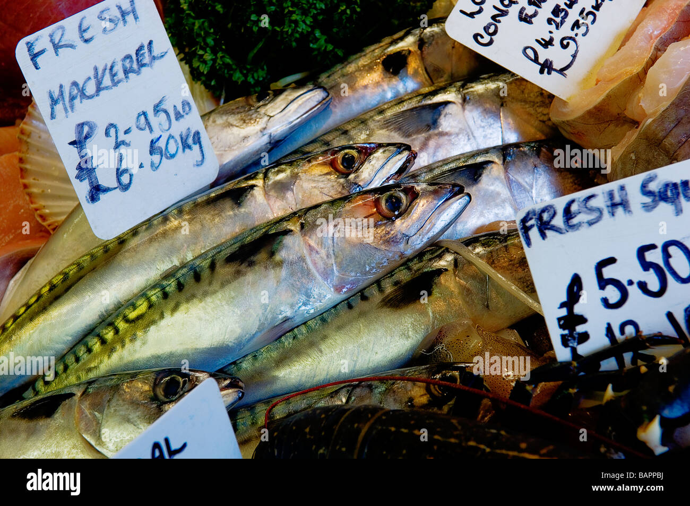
I need to know which is nearer the camera, the point at (551,225) or the scallop shell near (43,172).
[a] the scallop shell near (43,172) [b] the point at (551,225)
[b]
I need to know which is nearer the camera, the point at (102,351) or the point at (29,11).
[a] the point at (102,351) [b] the point at (29,11)
[a]
how far is the point at (29,11) from the scallop shell near (43,172) in real life
[a] 0.102 metres [b] 0.154 metres
[a]
does the point at (196,31) sit further than 0.2 metres away from the lens
[a] No [b] Yes
[b]
